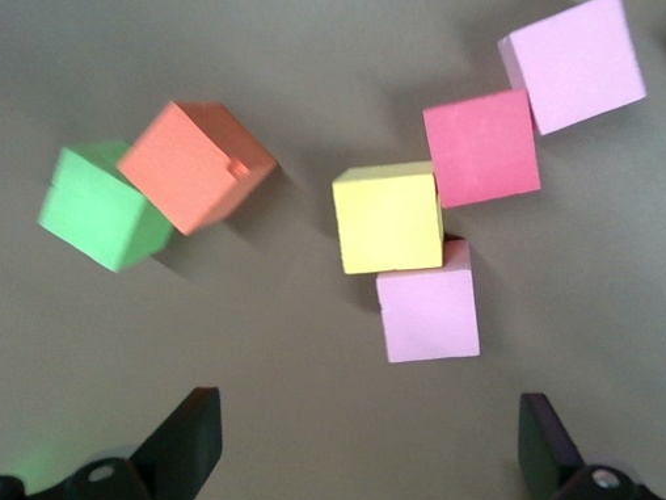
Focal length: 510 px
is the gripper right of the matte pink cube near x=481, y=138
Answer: No.
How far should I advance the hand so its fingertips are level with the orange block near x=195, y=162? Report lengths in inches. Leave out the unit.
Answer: 6.0
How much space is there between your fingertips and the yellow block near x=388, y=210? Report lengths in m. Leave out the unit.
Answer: 0.163
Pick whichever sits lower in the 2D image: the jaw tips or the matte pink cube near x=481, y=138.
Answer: The jaw tips.
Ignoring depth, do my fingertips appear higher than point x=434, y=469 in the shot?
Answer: Yes.
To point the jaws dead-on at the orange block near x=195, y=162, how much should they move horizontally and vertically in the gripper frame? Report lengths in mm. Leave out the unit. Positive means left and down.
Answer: (+116, -88)
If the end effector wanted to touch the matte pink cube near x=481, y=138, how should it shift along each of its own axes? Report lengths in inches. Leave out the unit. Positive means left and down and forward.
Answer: (-2.2, -4.0, +5.6)
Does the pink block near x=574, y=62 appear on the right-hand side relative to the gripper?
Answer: Yes.
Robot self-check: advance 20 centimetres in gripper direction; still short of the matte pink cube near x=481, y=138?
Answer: No.
